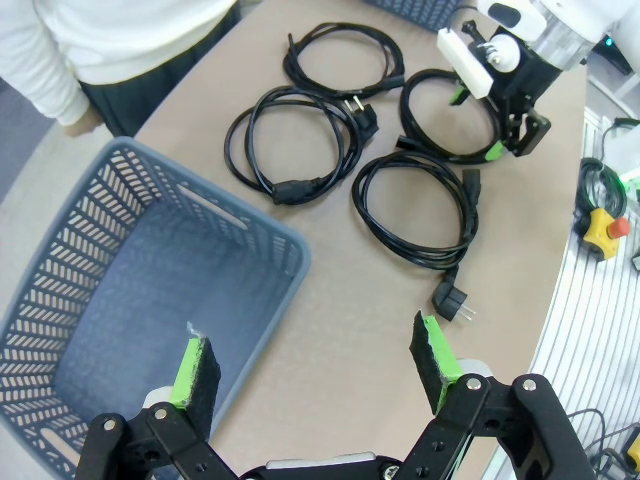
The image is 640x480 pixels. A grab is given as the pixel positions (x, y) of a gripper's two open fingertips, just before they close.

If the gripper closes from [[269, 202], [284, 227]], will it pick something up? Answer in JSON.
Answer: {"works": false, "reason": "slips"}

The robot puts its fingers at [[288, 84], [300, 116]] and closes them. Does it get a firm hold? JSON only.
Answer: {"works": true}

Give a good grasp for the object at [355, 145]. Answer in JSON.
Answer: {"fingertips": [[328, 165], [346, 183]]}

